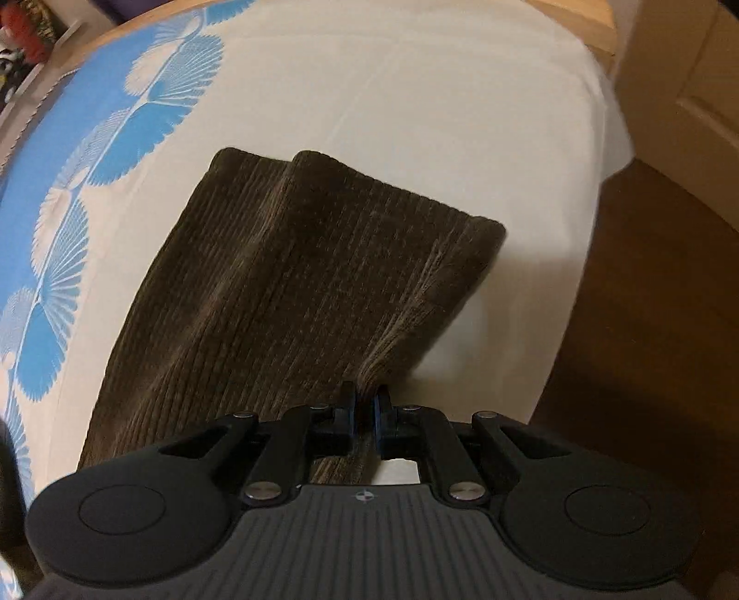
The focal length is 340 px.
direct distance the brown pants @ (295, 295)–the spot at pixel (586, 379) - 0.157 m
camera depth of the brown pants @ (295, 295) - 0.163 m
distance from camera to the spot at pixel (410, 162) - 0.205 m
viewer distance to the spot at pixel (586, 379) - 0.154 m
Distance (the spot at pixel (589, 228), the spot at pixel (323, 435)) - 0.186 m
the spot at pixel (205, 207) observed depth - 0.202 m
Euclidean the spot at pixel (410, 162)–the spot at pixel (205, 207) - 0.137 m
the spot at pixel (104, 283) rearward offset from the spot at pixel (630, 471) - 0.201 m
